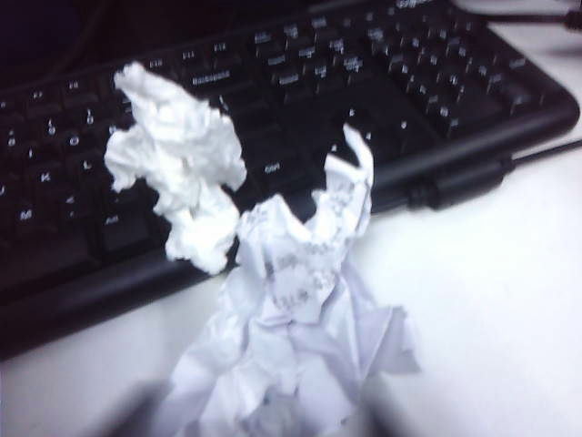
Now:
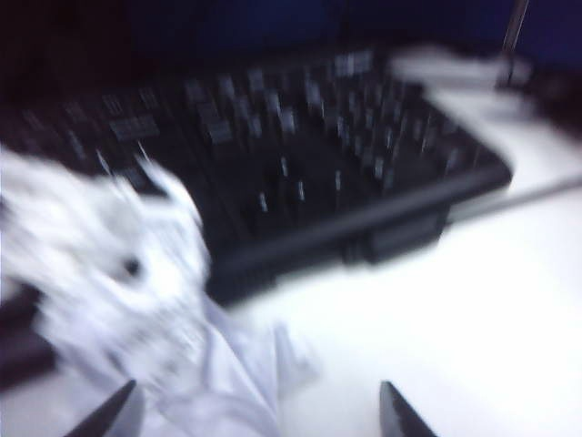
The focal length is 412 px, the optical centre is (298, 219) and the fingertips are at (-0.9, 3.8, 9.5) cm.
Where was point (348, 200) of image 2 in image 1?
[414, 143]
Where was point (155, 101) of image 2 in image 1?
[226, 50]
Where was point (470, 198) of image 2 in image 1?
[536, 138]
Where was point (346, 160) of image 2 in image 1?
[411, 101]
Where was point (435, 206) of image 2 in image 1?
[499, 147]
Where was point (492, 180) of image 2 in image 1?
[559, 120]
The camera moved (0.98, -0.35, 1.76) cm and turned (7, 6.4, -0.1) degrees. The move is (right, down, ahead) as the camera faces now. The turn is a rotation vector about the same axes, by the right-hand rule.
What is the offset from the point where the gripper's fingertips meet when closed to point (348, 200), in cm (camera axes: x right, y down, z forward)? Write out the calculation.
Same point in image 1: (414, 143)
Lens distortion: small
Without the rotation = (414, 143) rotated by (-7, -6.4, 0.1) degrees = (364, 196)
Parallax in x = 364 - 348 = 16 px
Pixels from centre = 364 - 298 = 66 px
Depth = (focal length * move right - pixels from centre * move ahead) / parallax = (412 * 0.98 - 66 * 1.76) / 16 = (403.76 - 116.16) / 16 = 287.6 / 16 = 18.0 cm
Right of the camera = (x - centre x) * depth / focal length = (348 - 298) * 18.0 / 412 = 2.2 cm
Down from the camera = (y - centre y) * depth / focal length = (200 - 219) * 18.0 / 412 = -0.8 cm
From the fingertips = (right, down, depth) - fingertips = (2.2, -0.8, 18.0) - (-0.9, 3.8, 9.5) = (3.1, -4.6, 8.5) cm
If I closed now, would that point be between the fingertips? no
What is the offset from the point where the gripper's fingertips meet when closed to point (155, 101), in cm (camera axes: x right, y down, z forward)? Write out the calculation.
Same point in image 1: (226, 50)
Lens distortion: small
Without the rotation = (226, 50) rotated by (-7, -6.4, 0.1) degrees = (182, 103)
Parallax in x = 182 - 155 = 27 px
Pixels from centre = 182 - 298 = -116 px
Depth = (focal length * move right - pixels from centre * move ahead) / parallax = (412 * 0.98 - (-116) * 1.76) / 27 = (403.76 - (-204.16)) / 27 = 607.92 / 27 = 22.5 cm
Right of the camera = (x - centre x) * depth / focal length = (155 - 298) * 22.5 / 412 = -7.8 cm
Down from the camera = (y - centre y) * depth / focal length = (101 - 219) * 22.5 / 412 = -6.4 cm
From the fingertips = (right, down, depth) - fingertips = (-7.8, -6.4, 22.5) - (-0.9, 3.8, 9.5) = (-6.9, -10.2, 13.0) cm
If I closed now, would that point be between the fingertips? no
